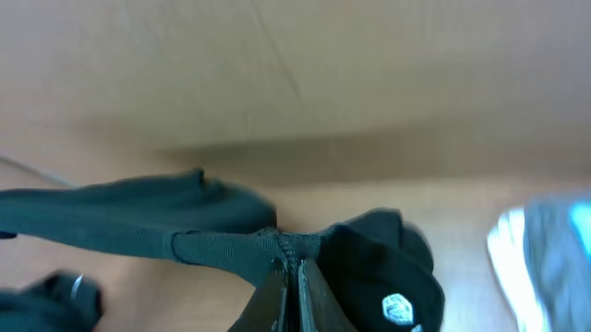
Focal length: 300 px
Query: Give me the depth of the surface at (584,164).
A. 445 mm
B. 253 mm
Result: A
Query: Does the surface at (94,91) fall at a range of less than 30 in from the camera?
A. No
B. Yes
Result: B
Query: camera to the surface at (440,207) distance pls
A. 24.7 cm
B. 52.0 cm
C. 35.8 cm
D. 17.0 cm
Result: B
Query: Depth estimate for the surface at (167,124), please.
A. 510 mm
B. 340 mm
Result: A
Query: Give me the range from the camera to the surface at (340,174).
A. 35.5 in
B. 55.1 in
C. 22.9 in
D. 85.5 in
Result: C
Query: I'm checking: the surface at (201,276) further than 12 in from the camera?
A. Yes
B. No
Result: A
